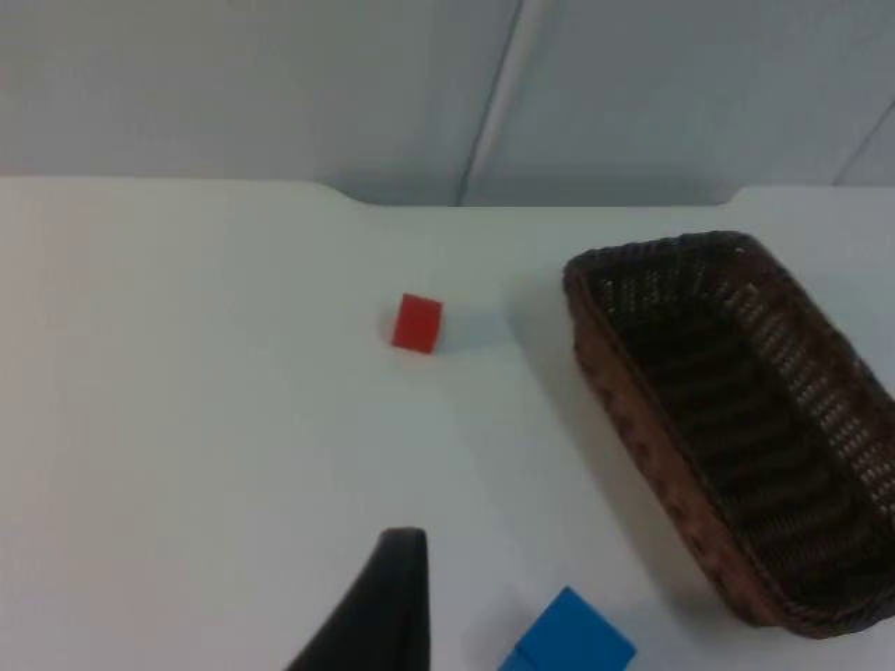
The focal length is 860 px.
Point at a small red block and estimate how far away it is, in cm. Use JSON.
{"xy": [417, 322], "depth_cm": 58.3}
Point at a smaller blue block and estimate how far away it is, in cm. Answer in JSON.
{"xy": [569, 639], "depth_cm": 44.6}
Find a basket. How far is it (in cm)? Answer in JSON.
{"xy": [753, 420], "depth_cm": 62.9}
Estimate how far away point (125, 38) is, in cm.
55.4
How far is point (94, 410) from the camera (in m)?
0.516
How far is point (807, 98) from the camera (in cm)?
75.7
